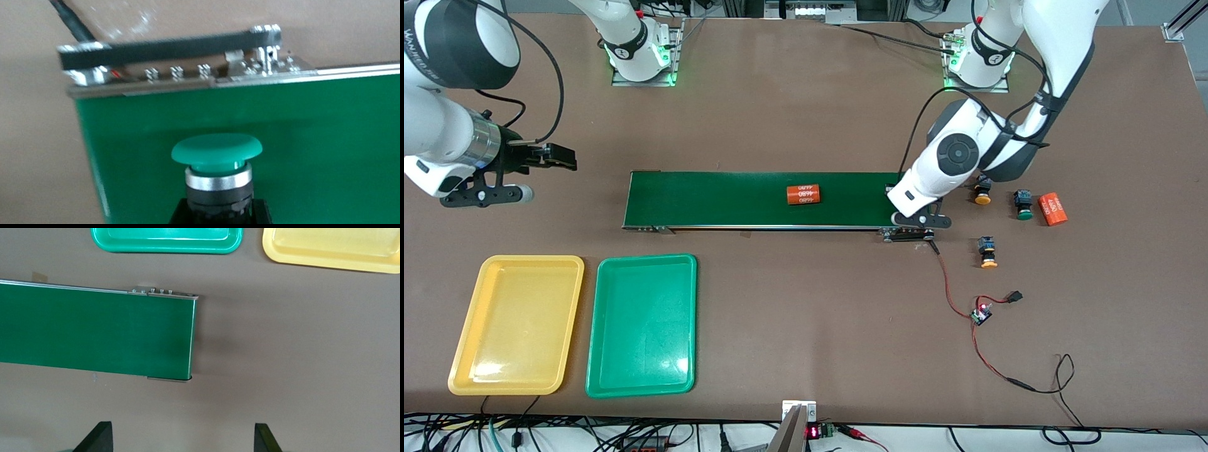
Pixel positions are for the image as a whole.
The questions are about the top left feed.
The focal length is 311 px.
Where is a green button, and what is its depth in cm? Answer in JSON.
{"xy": [217, 153], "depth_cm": 12.9}
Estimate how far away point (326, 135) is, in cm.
17.3
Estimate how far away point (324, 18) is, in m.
0.224
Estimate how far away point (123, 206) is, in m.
0.183
